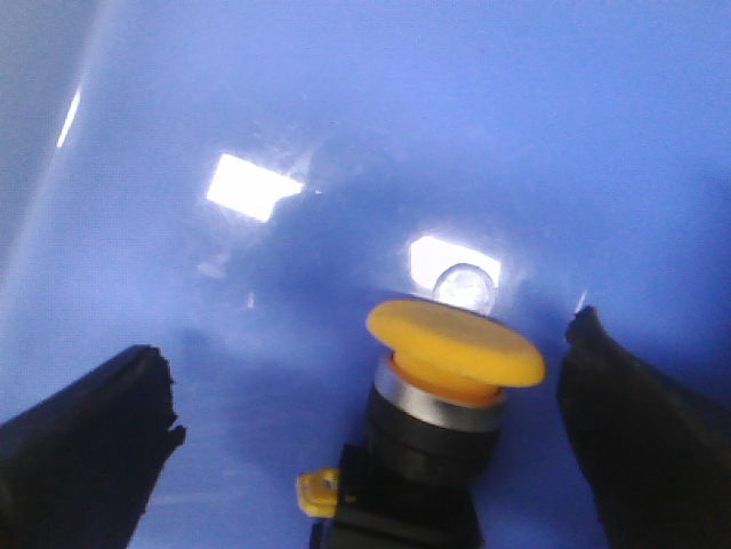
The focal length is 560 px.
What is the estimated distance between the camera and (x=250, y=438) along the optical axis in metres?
0.137

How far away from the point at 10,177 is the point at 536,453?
13.8cm

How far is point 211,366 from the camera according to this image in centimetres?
13.6

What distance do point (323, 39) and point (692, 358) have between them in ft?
0.385

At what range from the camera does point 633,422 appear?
3.28 inches

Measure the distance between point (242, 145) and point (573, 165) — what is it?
8.0 centimetres

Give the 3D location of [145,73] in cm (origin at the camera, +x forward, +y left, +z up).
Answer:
(13.3, 5.2, 4.1)

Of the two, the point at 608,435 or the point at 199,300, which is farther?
the point at 199,300

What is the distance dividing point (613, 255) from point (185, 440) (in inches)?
4.44

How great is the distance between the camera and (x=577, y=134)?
0.135 m

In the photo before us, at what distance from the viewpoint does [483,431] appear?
10.8 centimetres

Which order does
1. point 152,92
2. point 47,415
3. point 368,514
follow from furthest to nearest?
point 152,92 > point 368,514 > point 47,415

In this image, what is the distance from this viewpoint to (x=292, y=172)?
0.134 m

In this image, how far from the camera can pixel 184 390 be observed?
136mm

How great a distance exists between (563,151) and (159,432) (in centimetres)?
10.7

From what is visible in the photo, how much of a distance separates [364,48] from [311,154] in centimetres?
2.8

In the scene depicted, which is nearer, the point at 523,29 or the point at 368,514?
the point at 368,514

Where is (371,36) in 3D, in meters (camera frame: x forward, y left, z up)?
(0.133, -0.001, 0.050)

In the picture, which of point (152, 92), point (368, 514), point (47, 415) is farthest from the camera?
point (152, 92)

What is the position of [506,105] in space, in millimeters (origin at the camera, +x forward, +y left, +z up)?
(135, -34, 34)

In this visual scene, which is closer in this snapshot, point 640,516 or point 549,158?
point 640,516

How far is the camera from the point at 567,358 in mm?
105

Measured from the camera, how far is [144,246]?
0.134 meters
